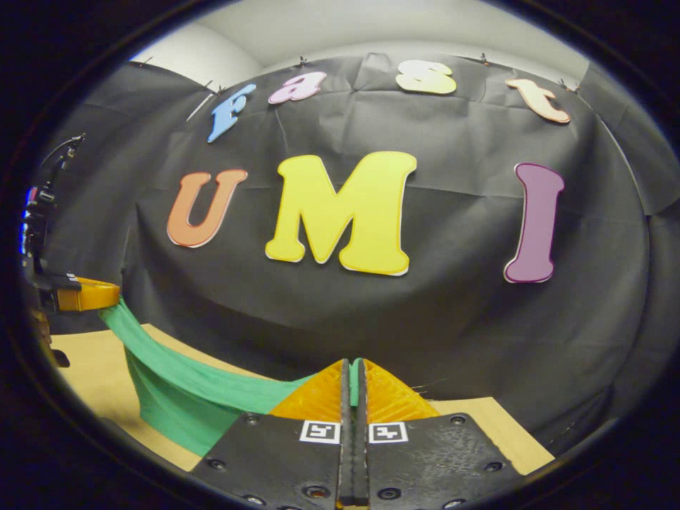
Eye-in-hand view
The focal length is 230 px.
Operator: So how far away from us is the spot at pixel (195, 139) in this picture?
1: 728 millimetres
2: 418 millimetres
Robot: 1
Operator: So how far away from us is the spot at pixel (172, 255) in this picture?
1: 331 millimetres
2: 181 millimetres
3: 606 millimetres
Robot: 3
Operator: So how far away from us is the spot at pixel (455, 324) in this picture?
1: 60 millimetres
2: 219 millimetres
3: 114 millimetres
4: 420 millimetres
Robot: 4
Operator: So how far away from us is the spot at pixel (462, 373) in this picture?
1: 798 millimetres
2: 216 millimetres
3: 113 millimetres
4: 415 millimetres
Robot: 4
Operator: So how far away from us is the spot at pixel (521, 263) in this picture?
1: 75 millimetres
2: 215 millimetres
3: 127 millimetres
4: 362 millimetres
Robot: 4
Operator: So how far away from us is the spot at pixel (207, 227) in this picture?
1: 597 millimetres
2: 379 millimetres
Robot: 1
